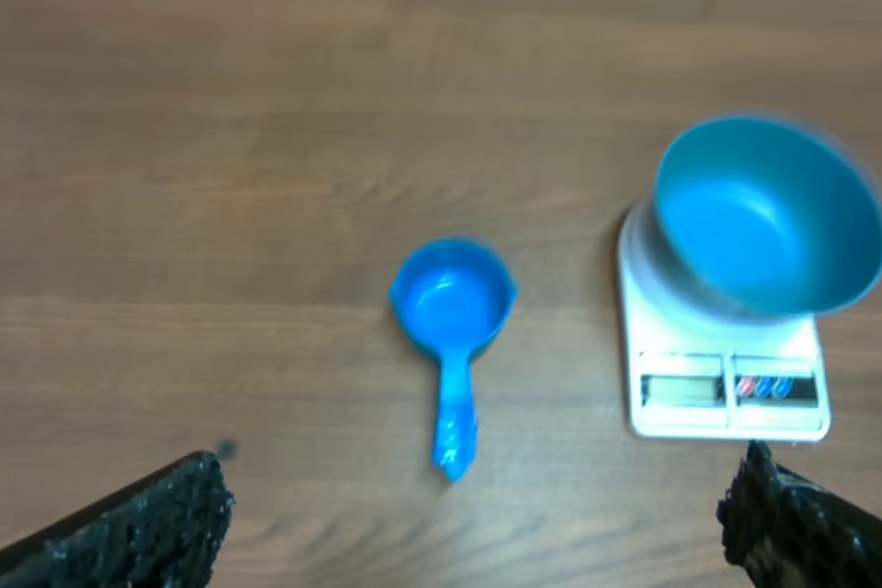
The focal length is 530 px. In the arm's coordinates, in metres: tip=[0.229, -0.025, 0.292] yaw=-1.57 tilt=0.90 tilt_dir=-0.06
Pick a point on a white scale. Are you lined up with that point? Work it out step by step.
White scale: pixel (727, 383)
Spot straight below the gripper: (449, 528)
Gap right in the picture ≈ 0.207 m
Gap up in the picture ≈ 0.104 m
Picture right, in the arm's axes = (cos(yaw), sin(yaw)) = (cos(-1.57), sin(-1.57)) = (0.001, -1.000)
Picture up, in the arm's axes = (-sin(yaw), cos(yaw)) = (1.000, 0.001)
Move = gap right × picture right + gap up × picture up = 0.207 × (0.001, -1.000) + 0.104 × (1.000, 0.001) = (0.104, -0.207) m
Target = tip + move = (0.229, -0.025) + (0.104, -0.207) = (0.333, -0.232) m
Length of the move = √(0.104² + (-0.207)²) = 0.232 m
Lined up (within 0.02 m)? 0.232 ≥ 0.02, so no
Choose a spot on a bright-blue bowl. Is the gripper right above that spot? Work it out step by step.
Bright-blue bowl: pixel (768, 206)
Spot straight below the gripper: (449, 528)
Gap right in the picture ≈ 0.255 m
Gap up in the picture ≈ 0.249 m
Picture right, in the arm's axes = (cos(yaw), sin(yaw)) = (cos(-1.57), sin(-1.57)) = (0.001, -1.000)
Picture up, in the arm's axes = (-sin(yaw), cos(yaw)) = (1.000, 0.001)
Move = gap right × picture right + gap up × picture up = 0.255 × (0.001, -1.000) + 0.249 × (1.000, 0.001) = (0.249, -0.255) m
Target = tip + move = (0.229, -0.025) + (0.249, -0.255) = (0.478, -0.280) m
Length of the move = √(0.249² + (-0.255)²) = 0.356 m
Lined up (within 0.02 m)? 0.356 ≥ 0.02, so no
